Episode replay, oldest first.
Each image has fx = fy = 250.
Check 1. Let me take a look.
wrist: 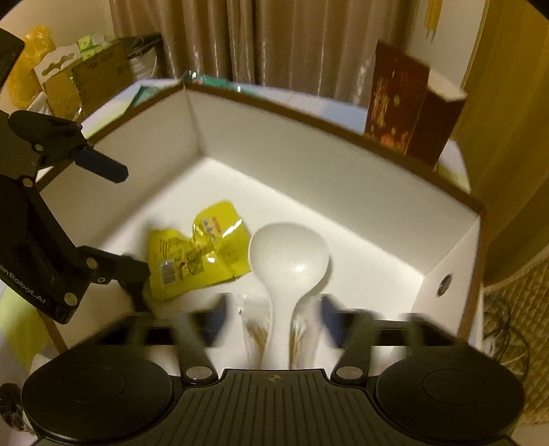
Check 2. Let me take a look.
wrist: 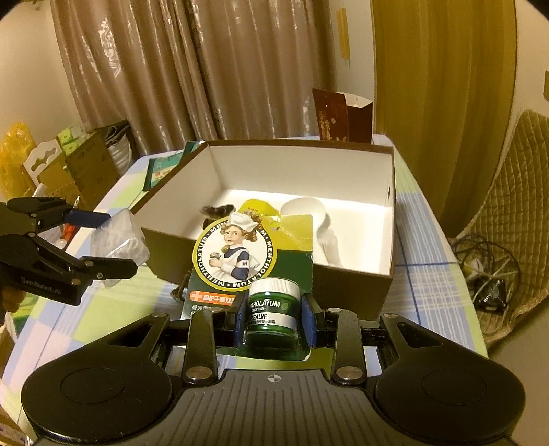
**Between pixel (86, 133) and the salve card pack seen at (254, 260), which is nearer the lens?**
The salve card pack seen at (254, 260)

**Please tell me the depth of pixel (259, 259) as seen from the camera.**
6 inches

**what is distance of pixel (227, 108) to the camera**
55 inches

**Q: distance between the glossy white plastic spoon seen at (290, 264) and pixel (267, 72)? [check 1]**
51 inches

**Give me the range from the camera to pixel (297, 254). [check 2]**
6 inches

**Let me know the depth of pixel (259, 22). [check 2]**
40 inches

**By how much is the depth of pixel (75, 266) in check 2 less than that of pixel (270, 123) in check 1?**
3 inches

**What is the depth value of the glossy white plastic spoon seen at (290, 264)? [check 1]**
9 inches

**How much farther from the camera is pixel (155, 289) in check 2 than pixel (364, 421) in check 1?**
13 inches

